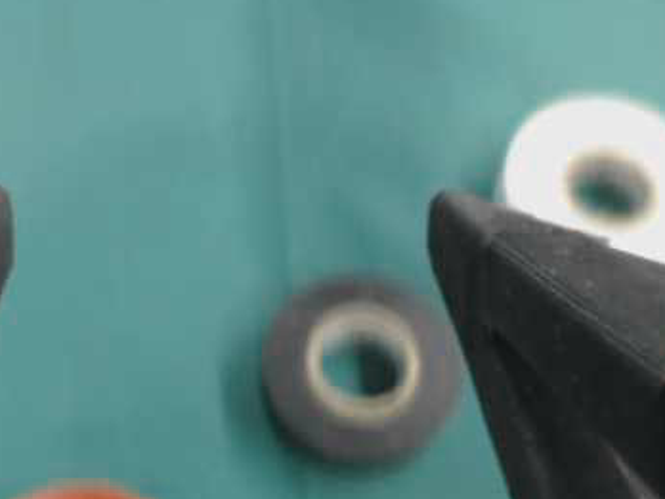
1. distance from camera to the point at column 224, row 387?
Close to 16.6in.
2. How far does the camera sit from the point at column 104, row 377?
It's about 16.4in away.
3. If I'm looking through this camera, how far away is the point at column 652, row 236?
Roughly 17.8in from the viewpoint.
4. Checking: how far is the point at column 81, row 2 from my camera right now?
19.0in or so.
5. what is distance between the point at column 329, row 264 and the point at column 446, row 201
Somewhere around 11.2in.
